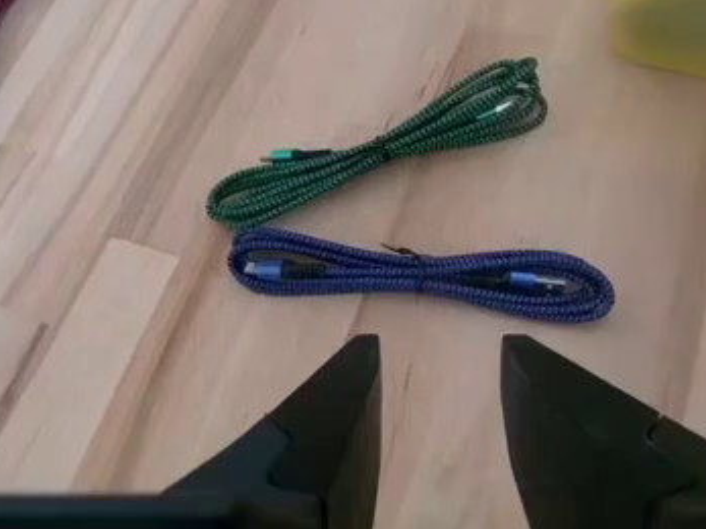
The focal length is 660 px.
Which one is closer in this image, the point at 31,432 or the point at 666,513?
the point at 666,513

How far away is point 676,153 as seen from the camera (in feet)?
0.955

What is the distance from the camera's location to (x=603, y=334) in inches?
10.56

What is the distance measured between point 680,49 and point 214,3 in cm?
25.4

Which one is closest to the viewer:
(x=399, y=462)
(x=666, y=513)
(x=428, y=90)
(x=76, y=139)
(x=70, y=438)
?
(x=666, y=513)

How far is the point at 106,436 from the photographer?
29.6cm

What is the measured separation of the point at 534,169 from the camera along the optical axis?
11.91 inches

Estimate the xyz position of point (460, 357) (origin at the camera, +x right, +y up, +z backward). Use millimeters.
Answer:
(46, -39, -277)

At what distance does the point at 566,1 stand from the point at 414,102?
0.323ft

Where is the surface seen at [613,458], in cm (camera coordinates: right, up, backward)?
(2.6, -1.9, -6.4)

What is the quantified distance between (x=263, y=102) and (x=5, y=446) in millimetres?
205

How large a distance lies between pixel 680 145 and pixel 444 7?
143 mm

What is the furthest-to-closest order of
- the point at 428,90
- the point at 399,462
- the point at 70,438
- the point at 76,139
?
the point at 76,139 → the point at 428,90 → the point at 70,438 → the point at 399,462

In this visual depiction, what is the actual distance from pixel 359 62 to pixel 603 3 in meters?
0.130

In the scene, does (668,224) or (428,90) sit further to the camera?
(428,90)

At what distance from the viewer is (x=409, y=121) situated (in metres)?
0.309

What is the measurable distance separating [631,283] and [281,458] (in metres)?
0.242

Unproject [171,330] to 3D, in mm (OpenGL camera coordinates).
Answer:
(-83, -30, -309)

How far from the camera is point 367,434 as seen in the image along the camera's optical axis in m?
0.085

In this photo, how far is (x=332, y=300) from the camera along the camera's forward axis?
29.8 cm

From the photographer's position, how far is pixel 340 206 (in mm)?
315

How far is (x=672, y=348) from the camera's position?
26.0 centimetres
